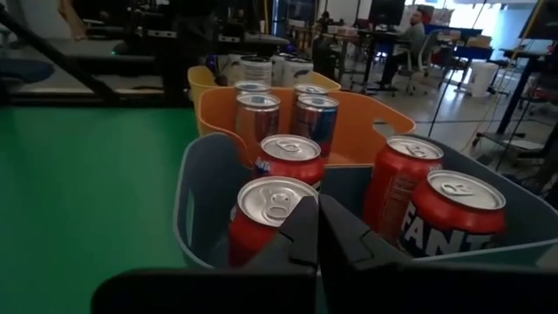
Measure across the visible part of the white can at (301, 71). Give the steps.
True size ≈ 5.3 cm
Edges: (283, 71), (312, 71)
Size in the image = 312 − 283 = 29 px
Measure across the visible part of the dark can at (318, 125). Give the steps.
True size ≈ 5.1 cm
Edges: (294, 121), (334, 128)
Size in the image = √((334 − 294)² + (128 − 121)²) = 41 px
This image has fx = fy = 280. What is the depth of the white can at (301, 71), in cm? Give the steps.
Distance from the camera = focal length × true size ÷ size in the image = 280 × 5.3 ÷ 29 = 51.2 cm
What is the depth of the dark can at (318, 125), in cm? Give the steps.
Distance from the camera = focal length × true size ÷ size in the image = 280 × 5.1 ÷ 41 = 34.8 cm
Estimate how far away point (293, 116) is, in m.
0.376
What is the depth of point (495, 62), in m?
4.729
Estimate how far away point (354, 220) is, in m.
0.081
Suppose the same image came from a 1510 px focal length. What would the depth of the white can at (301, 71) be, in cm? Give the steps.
Distance from the camera = focal length × true size ÷ size in the image = 1510 × 5.3 ÷ 29 = 276.0 cm
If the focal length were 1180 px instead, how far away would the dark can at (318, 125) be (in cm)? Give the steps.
Distance from the camera = focal length × true size ÷ size in the image = 1180 × 5.1 ÷ 41 = 146.8 cm
